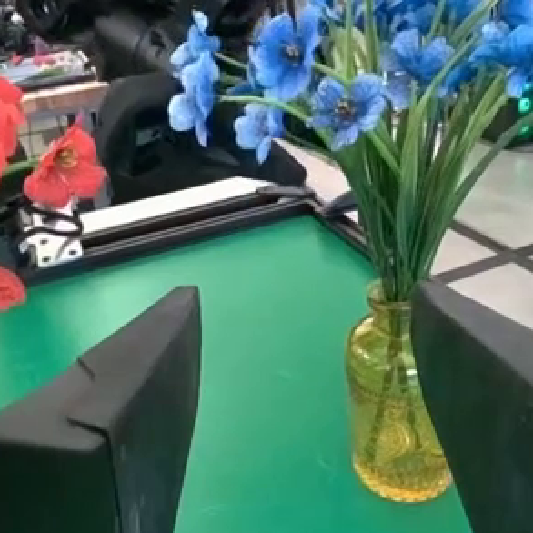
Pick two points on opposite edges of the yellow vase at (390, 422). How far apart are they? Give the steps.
True size ≈ 11.1 cm
Edges: (365, 318), (409, 500)
Size in pixels = √((409 - 365)² + (500 - 318)²) = 187 px
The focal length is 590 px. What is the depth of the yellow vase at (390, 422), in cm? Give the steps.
Distance from the camera = focal length × true size / size in pixels = 590 × 11.1 / 187 = 35.0 cm
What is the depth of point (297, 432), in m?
0.415
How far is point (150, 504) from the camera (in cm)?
7.3
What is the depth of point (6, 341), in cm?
57.1
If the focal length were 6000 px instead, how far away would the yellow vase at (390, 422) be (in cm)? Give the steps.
Distance from the camera = focal length × true size / size in pixels = 6000 × 11.1 / 187 = 356.1 cm
